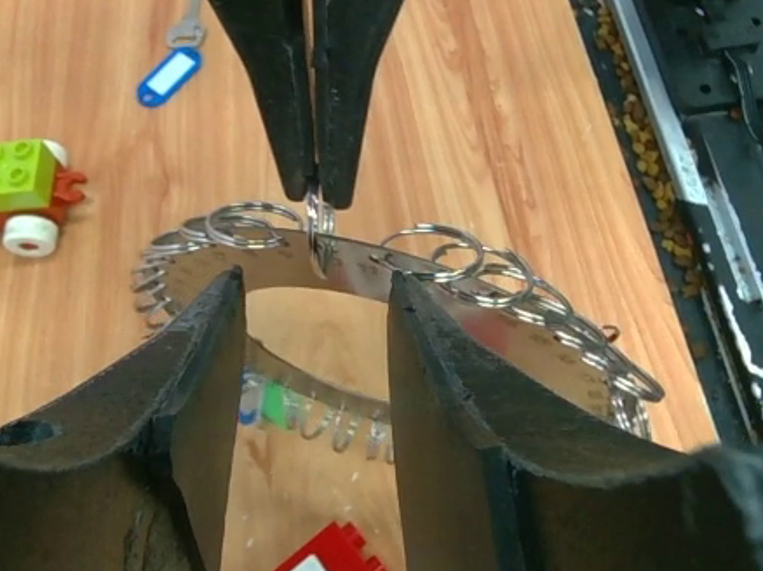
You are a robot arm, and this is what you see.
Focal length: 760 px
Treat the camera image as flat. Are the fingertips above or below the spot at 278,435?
above

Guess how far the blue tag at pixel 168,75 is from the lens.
460 millimeters

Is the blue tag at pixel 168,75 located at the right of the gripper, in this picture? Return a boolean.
false

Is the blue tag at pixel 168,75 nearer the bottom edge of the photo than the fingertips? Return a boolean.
false

